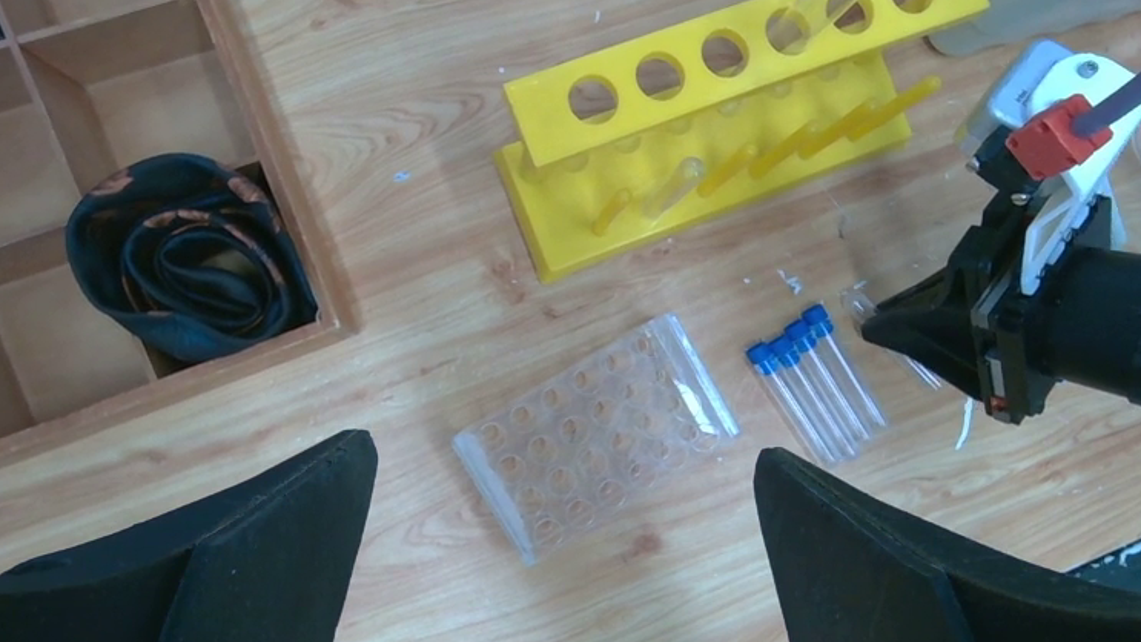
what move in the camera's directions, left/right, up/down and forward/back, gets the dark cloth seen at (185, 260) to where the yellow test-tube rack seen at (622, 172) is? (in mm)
Right by 207 millimeters, up by 57 millimeters and forward by 59 millimeters

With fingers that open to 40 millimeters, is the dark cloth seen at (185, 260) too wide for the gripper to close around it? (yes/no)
Yes

